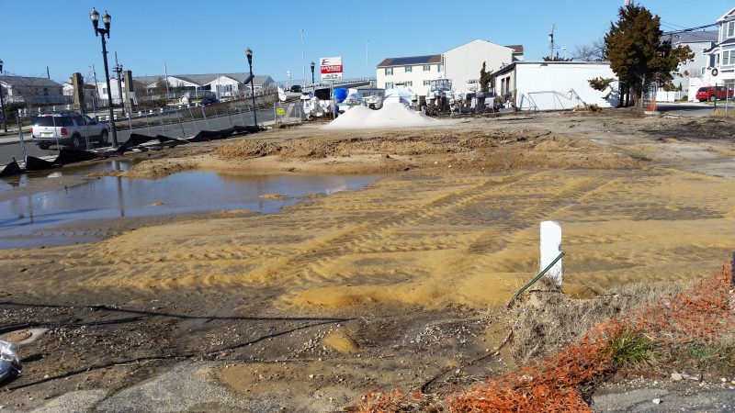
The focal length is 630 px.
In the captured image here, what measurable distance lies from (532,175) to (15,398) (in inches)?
562

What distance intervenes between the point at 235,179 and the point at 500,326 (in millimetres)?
14914

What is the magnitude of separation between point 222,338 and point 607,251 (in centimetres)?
565

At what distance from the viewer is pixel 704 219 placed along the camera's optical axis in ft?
36.3

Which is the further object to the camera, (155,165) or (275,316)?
(155,165)

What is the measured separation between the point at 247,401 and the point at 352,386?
0.82m

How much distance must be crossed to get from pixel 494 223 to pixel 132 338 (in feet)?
22.4

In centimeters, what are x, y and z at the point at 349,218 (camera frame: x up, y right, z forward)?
(-24, -35, 1236)

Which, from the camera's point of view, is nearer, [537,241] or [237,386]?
[237,386]

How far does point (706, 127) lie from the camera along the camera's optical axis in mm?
31125

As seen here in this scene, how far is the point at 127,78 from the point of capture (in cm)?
7531

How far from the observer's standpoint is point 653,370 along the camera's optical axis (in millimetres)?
4789

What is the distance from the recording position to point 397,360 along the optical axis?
556cm

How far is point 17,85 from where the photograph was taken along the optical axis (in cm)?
7456

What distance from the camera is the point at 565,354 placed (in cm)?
493

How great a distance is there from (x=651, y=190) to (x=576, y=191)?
62.9 inches

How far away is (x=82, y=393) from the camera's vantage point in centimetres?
510

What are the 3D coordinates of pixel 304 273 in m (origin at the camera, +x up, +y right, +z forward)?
(-0.92, -0.86, 8.66)

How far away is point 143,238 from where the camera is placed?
1131 cm

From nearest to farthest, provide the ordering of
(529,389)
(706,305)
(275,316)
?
1. (529,389)
2. (706,305)
3. (275,316)

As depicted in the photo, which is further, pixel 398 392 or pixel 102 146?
pixel 102 146

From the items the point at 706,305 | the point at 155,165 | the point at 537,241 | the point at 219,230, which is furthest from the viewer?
the point at 155,165

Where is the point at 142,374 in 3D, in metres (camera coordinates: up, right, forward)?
(-1.47, -1.95, 5.52)
